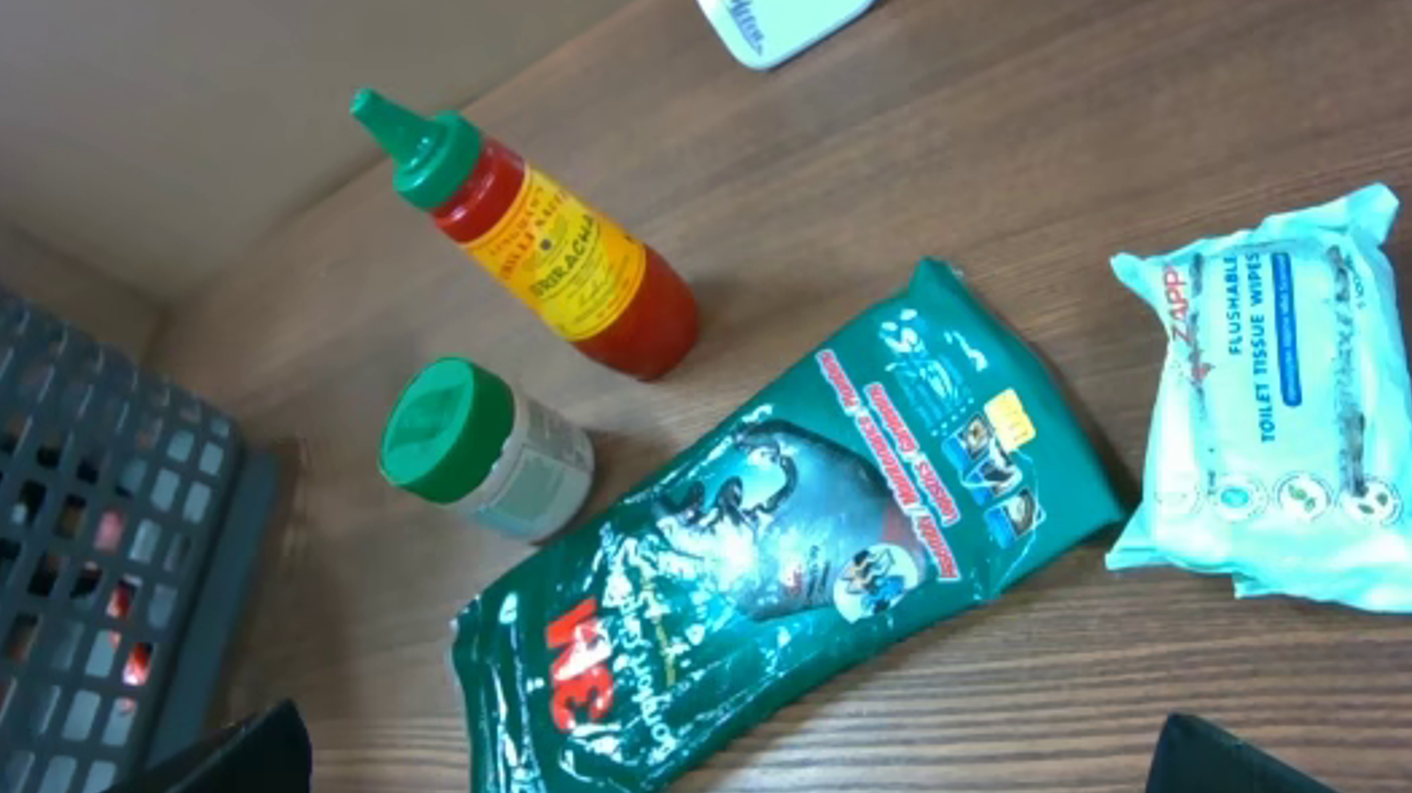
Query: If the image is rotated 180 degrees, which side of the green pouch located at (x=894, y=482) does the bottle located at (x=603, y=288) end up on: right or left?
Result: right
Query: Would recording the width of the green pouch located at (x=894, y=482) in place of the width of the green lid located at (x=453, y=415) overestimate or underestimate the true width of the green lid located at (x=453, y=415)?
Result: overestimate
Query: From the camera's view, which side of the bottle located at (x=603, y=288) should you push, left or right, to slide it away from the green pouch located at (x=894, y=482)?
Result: right
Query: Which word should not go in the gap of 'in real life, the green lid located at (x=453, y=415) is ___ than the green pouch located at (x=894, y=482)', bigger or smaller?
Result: bigger
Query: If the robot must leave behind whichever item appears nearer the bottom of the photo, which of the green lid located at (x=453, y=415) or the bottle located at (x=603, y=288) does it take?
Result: the bottle
